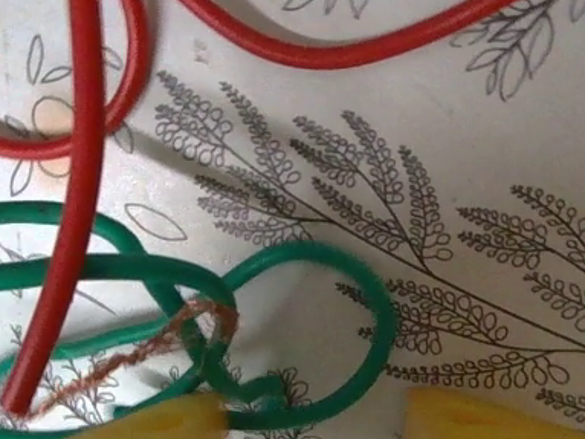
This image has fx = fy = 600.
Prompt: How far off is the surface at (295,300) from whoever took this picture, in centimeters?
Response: 9.5 cm

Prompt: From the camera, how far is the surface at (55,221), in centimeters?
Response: 9.8 cm

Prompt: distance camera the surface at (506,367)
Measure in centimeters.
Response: 8.9 cm

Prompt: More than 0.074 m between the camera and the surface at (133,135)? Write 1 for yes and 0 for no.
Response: 1

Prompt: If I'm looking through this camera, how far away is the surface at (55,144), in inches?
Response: 3.8 in

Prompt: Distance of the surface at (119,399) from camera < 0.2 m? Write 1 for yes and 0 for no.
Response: 1

